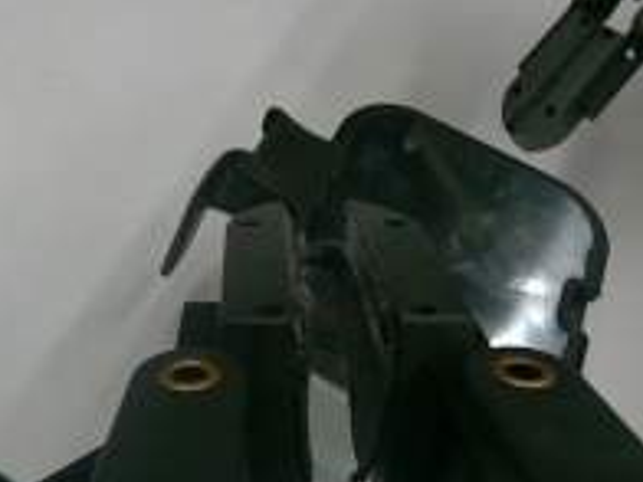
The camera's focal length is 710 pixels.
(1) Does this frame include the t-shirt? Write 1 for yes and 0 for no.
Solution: 0
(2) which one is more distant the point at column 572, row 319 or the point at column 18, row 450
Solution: The point at column 18, row 450
